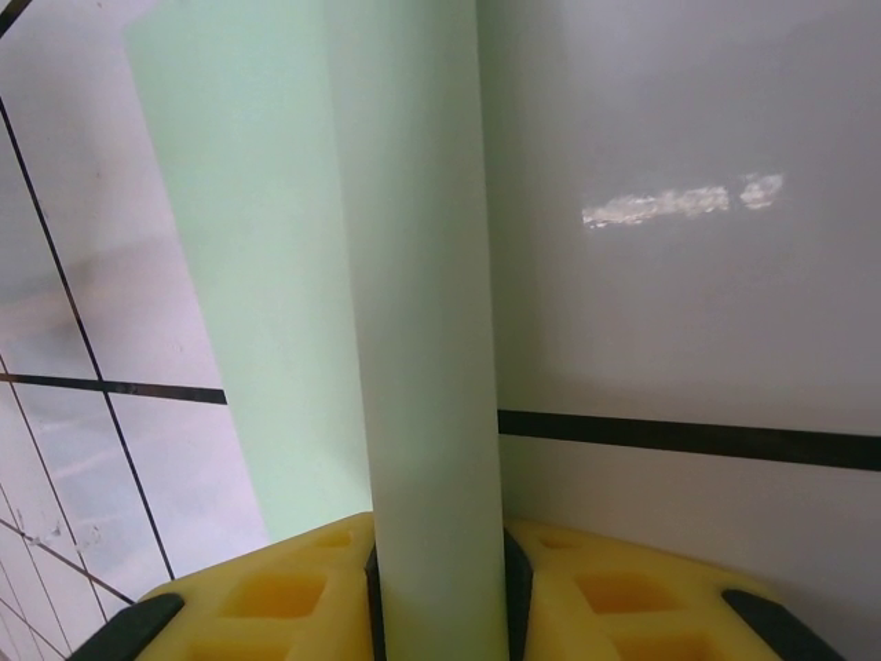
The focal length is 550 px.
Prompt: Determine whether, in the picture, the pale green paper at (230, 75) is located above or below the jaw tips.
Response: above

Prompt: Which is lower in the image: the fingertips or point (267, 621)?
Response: point (267, 621)

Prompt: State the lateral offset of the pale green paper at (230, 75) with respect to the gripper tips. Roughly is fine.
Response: left by 4 centimeters

